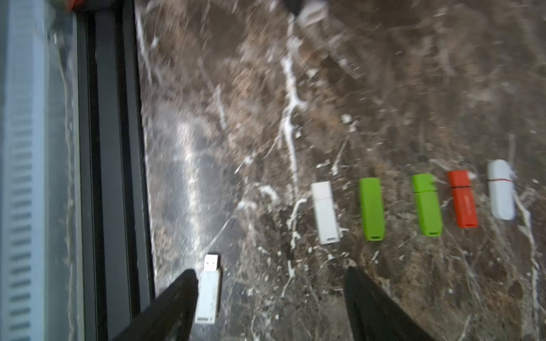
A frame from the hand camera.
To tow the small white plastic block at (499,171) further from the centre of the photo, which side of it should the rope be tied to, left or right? right
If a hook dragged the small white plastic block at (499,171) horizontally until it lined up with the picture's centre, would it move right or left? left
